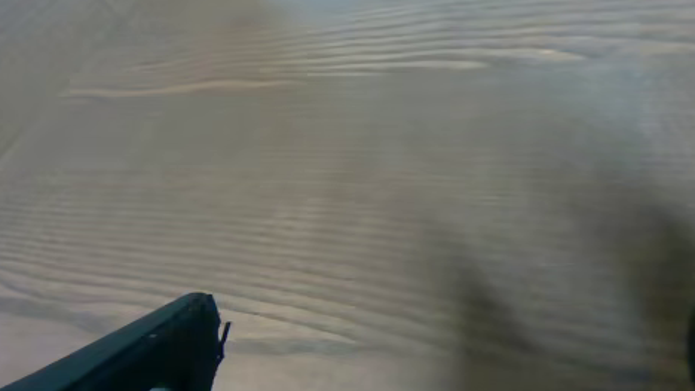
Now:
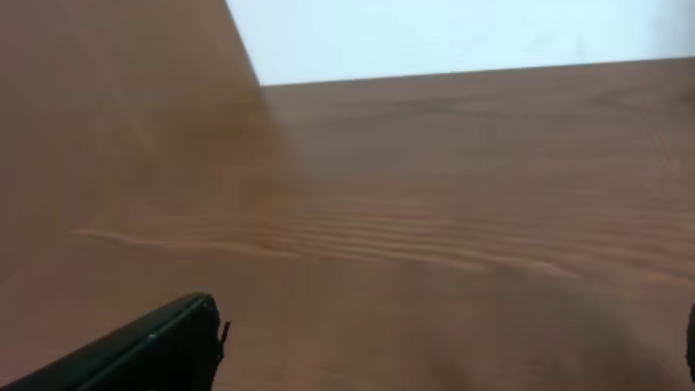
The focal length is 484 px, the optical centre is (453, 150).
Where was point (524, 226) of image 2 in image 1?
[522, 17]
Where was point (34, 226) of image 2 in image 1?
[16, 93]
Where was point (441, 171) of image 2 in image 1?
out of view
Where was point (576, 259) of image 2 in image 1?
[580, 41]
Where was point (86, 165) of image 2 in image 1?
[47, 24]
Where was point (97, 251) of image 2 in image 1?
[87, 109]
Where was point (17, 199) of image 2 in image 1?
out of view
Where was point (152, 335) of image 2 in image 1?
on the gripper
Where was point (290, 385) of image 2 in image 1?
[300, 198]
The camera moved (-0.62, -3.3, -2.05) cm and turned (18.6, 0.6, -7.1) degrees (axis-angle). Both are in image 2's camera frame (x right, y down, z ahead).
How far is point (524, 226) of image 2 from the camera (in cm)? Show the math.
In image 1: (522, 17)
Lens distortion: small
Without the rotation = (522, 17) rotated by (-18.6, -0.6, 7.1) degrees = (520, 186)
Shift in y = 186 - 226 = -40 px
Pixels from centre = 186 - 150 = 36 px
Depth = (focal length × move down - pixels from centre × move ahead) / shift = (484 × (-3.3) - 36 × (-2.05)) / (-40) = (-1597.2 - (-73.8)) / (-40) = -1523.4 / (-40) = 38.1 cm
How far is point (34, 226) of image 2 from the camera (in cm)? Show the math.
In image 1: (16, 93)
Lens distortion: too large to triangulate
Depth by eye ≈ 46.7 cm
